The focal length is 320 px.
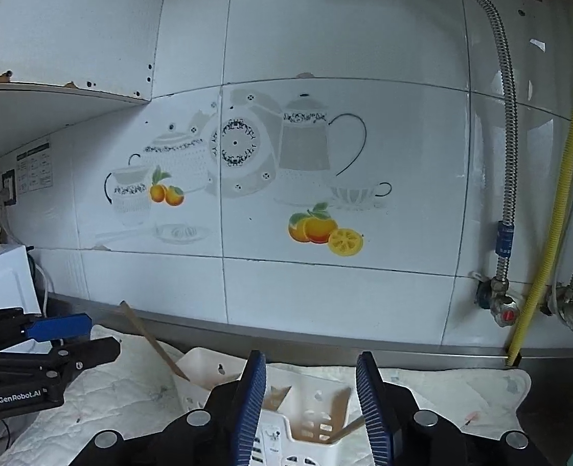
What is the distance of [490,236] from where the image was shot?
1.170 ft

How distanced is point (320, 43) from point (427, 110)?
0.538 ft

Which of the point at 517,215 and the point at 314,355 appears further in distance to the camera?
the point at 314,355

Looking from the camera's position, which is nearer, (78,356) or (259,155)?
(78,356)

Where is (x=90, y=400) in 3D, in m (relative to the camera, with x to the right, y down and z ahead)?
(-0.343, 0.267, 0.403)

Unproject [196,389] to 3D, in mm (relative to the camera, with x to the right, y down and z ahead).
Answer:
(-96, 157, 285)

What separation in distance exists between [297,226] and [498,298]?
0.914 feet

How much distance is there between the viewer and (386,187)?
38.2 centimetres

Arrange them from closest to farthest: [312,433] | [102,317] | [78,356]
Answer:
[78,356] < [312,433] < [102,317]

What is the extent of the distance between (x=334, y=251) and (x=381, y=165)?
0.129m

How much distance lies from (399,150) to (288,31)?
0.223 meters

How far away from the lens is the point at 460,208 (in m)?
0.362

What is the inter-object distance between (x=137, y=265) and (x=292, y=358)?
0.306 meters

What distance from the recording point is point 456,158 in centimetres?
35.2

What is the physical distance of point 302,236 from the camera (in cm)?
42.2

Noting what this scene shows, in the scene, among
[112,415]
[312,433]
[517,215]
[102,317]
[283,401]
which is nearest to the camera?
[312,433]

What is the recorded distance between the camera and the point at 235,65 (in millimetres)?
396

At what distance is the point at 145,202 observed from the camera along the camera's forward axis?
18.53 inches

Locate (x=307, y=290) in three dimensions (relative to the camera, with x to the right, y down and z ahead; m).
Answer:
(0.029, 0.080, 0.436)

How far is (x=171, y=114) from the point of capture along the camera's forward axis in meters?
0.431

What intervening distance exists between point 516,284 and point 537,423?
25.4cm

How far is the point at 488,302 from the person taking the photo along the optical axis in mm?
356

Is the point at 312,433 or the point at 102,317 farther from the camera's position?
the point at 102,317
